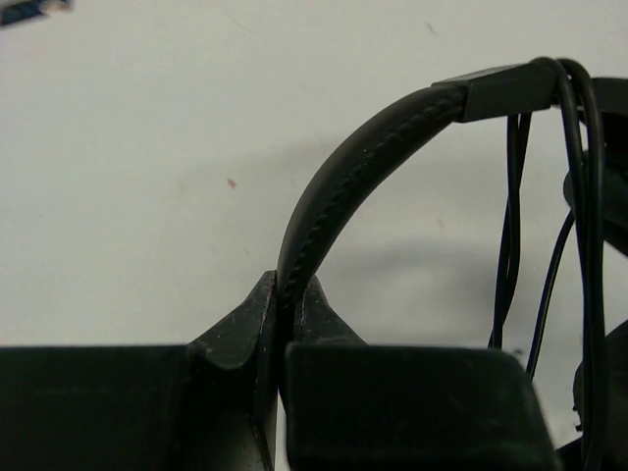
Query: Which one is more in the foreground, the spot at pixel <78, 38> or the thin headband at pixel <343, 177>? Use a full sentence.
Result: In this photo, of the spot at pixel <78, 38> and the thin headband at pixel <343, 177>, the one closer to the camera is the thin headband at pixel <343, 177>.
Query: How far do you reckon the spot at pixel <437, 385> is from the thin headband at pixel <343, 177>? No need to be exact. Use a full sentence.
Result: Between the spot at pixel <437, 385> and the thin headband at pixel <343, 177>, the distance is 71 mm.
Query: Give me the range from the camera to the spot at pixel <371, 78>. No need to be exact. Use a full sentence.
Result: The z-distance from the camera to the spot at pixel <371, 78> is 340 mm.
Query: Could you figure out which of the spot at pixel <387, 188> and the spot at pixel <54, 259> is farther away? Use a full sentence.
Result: Of the spot at pixel <387, 188> and the spot at pixel <54, 259>, the more remote from the camera is the spot at pixel <54, 259>.
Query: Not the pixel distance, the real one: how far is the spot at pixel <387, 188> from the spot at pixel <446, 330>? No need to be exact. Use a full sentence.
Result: A straight line from the spot at pixel <387, 188> to the spot at pixel <446, 330> would be 122 mm long.
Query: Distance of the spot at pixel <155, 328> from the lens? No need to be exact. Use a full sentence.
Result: From where the picture was taken, the spot at pixel <155, 328> is about 353 mm away.
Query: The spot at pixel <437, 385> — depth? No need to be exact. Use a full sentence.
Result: The camera sees the spot at pixel <437, 385> at a depth of 33 mm.
